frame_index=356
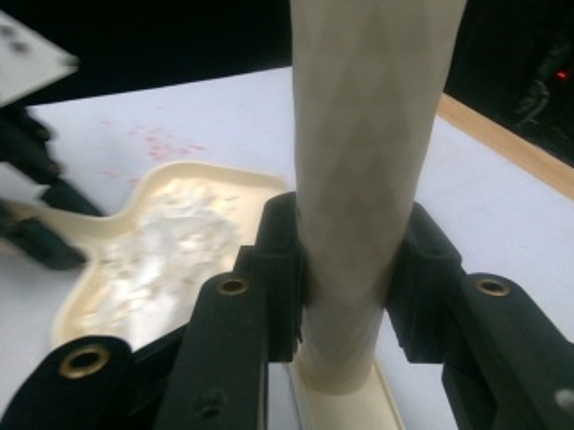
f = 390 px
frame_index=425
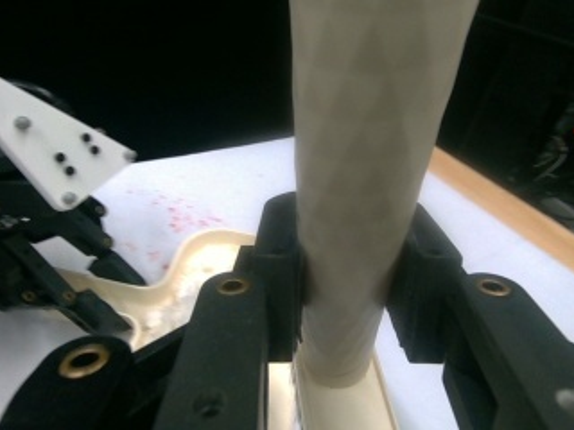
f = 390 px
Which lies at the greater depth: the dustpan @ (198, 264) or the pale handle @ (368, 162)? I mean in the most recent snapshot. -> the dustpan
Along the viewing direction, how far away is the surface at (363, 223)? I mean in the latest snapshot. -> 0.073 m
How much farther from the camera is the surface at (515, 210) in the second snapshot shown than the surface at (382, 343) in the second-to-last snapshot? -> 0.234 m
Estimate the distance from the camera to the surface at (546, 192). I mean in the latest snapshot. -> 1.690 m
